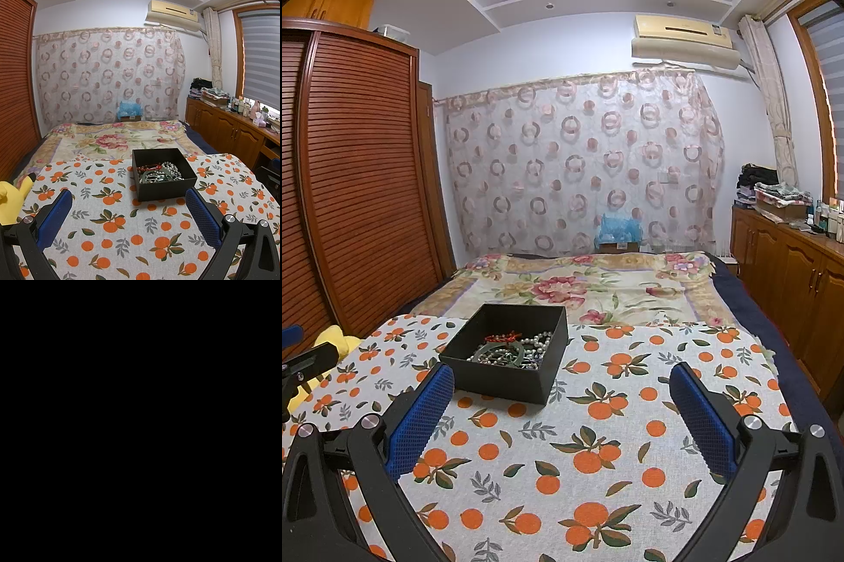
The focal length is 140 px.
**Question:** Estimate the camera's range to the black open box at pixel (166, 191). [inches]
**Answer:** 10.9 inches.

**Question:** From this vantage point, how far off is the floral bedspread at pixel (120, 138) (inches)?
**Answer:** 48.1 inches.

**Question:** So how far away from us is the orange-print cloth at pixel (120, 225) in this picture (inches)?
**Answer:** 8.9 inches.

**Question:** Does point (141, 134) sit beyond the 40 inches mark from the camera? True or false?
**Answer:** True.

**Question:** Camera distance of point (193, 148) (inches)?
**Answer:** 43.3 inches.

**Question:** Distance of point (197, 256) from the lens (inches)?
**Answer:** 6.5 inches.

